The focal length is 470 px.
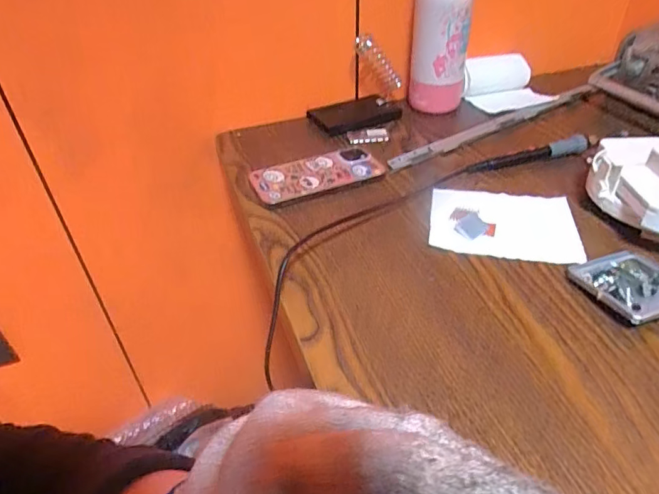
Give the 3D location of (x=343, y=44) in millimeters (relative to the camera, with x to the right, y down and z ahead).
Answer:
(16, -219, 505)

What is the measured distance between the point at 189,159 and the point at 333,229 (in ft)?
1.117

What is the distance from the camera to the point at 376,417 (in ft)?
0.409

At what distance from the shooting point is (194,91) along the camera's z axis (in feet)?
1.774

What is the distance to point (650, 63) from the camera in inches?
21.58

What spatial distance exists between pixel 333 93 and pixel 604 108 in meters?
0.358

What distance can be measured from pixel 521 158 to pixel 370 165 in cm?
16.1

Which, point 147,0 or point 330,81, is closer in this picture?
point 147,0

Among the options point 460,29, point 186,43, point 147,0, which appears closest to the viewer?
point 147,0

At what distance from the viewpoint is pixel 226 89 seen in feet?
1.777

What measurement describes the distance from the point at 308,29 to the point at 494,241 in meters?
0.269

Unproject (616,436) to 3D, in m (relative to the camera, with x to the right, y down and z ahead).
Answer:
(0.170, 0.113, 0.277)

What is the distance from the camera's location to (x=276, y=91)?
0.559m

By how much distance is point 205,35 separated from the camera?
1.425 feet

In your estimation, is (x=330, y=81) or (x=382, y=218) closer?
(x=382, y=218)

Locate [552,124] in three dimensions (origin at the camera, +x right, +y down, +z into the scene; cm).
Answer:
(27.9, -15.4, 58.5)

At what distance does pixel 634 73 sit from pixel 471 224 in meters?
0.334

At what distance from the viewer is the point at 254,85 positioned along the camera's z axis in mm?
543

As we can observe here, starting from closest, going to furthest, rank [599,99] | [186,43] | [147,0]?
[147,0] < [186,43] < [599,99]

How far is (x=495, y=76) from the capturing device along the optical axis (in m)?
0.626

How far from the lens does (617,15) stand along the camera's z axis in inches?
25.98

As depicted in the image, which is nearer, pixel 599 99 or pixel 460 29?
pixel 460 29

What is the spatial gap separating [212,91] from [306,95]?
0.371 feet
